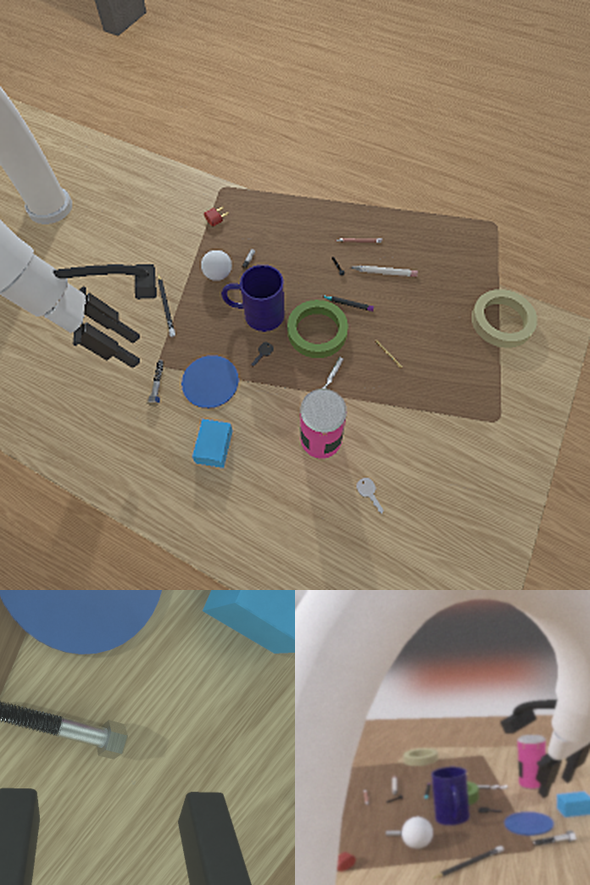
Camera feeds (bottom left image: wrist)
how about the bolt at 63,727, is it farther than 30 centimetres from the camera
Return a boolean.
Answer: False
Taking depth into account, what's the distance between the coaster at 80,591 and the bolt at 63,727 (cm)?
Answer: 7.3 centimetres or so.
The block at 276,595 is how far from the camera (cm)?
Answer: It's 22.2 centimetres away.
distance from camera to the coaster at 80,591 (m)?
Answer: Estimated at 0.205 metres.
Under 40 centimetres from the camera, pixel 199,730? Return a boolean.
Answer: True
